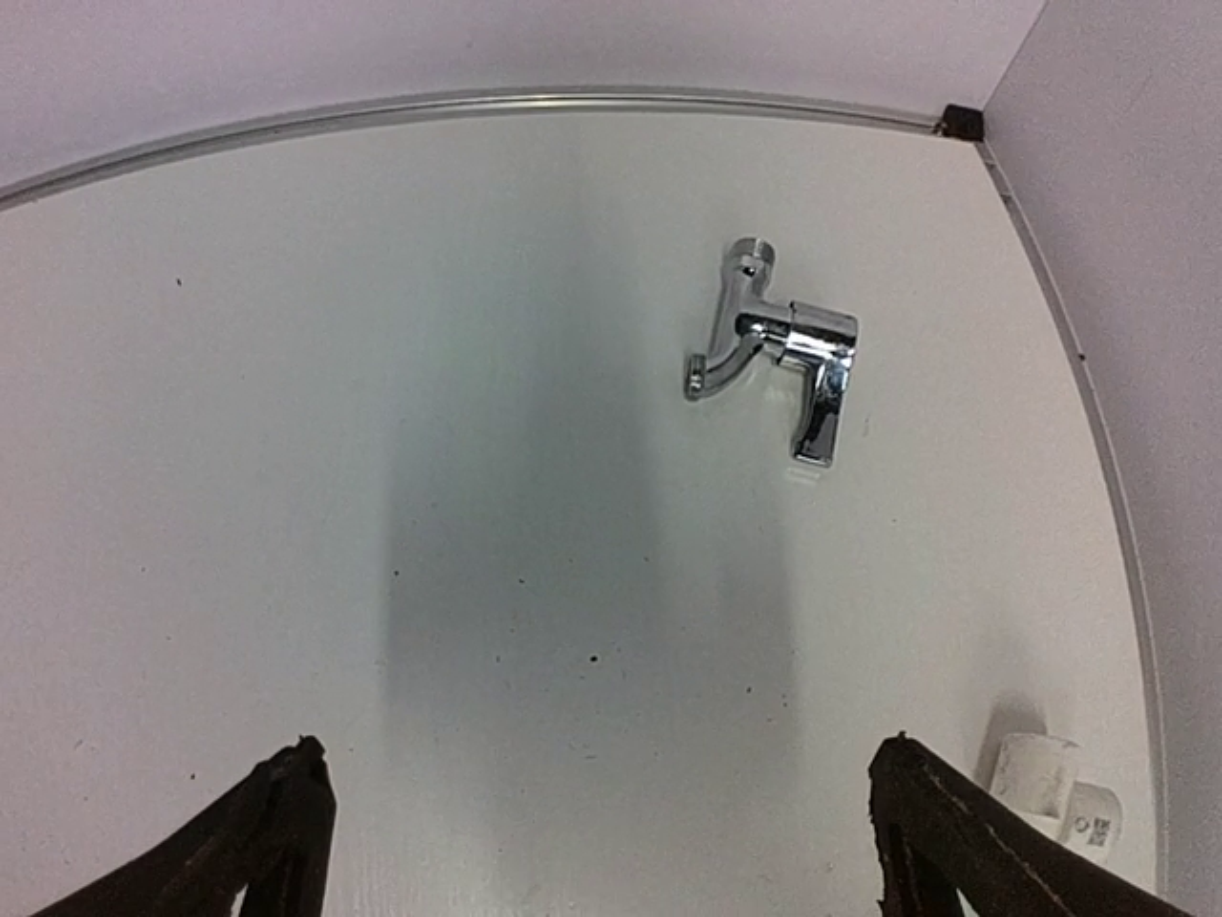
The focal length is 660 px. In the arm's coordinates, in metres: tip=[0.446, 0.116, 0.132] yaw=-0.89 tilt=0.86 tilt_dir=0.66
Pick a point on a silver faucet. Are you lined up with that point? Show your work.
Silver faucet: pixel (808, 339)
Spot straight below the gripper: (593, 752)
Gap right in the picture ≈ 0.087 m
Gap up in the picture ≈ 0.156 m
Picture right, in the arm's axes = (cos(yaw), sin(yaw)) = (cos(-0.89), sin(-0.89)) = (0.629, -0.777)
Picture up, in the arm's axes = (-sin(yaw), cos(yaw)) = (0.777, 0.629)
Move = gap right · picture right + gap up · picture up = 0.087 · (0.629, -0.777) + 0.156 · (0.777, 0.629) = (0.176, 0.031) m
Goal = tip + move = (0.446, 0.116) + (0.176, 0.031) = (0.622, 0.147) m
Length of the move = √(0.176² + 0.031²) = 0.179 m
Lined up (within 0.02 m)? 0.179 ≥ 0.02, so no
